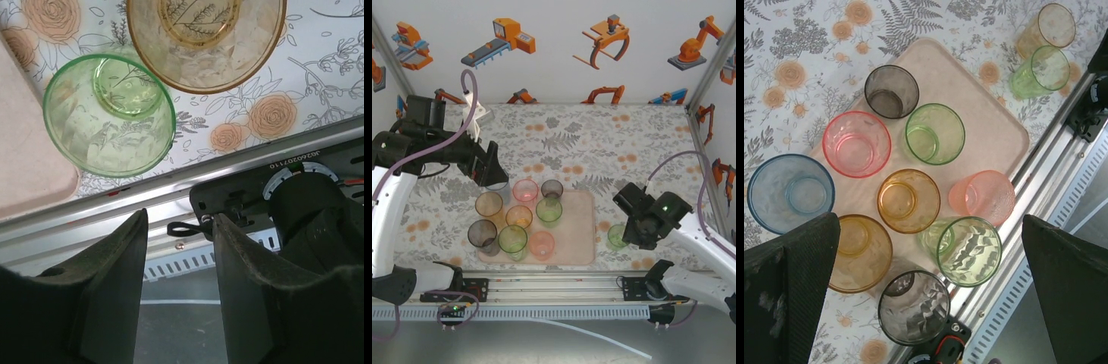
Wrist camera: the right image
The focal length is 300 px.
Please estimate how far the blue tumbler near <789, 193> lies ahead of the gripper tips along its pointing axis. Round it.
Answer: Approx. 18 cm
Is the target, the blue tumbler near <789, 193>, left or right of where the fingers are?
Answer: Left
